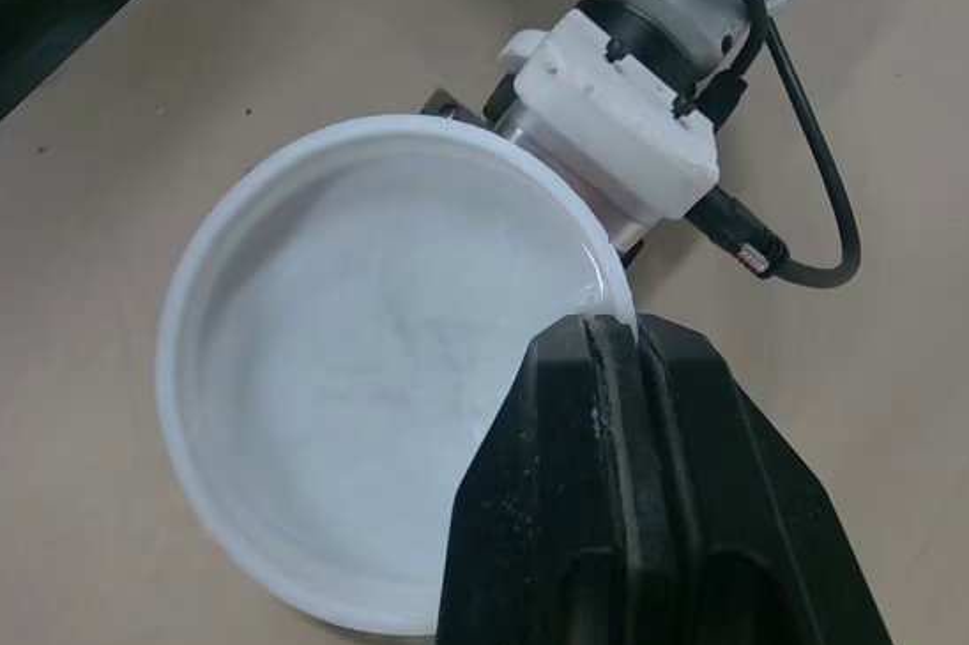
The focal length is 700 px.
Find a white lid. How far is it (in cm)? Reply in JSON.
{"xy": [377, 433], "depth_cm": 10.2}
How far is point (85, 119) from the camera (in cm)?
20.9
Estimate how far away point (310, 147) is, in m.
0.09
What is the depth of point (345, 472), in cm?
9.9
